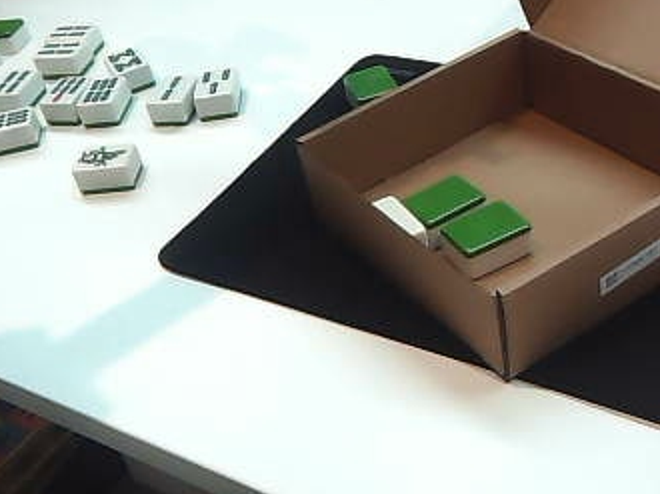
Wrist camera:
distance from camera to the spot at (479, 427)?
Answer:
455 millimetres
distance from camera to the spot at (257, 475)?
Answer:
457 millimetres
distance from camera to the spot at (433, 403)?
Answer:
473 millimetres
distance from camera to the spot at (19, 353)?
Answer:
565 millimetres
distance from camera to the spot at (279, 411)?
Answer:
488 millimetres
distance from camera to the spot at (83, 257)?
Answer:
632 millimetres
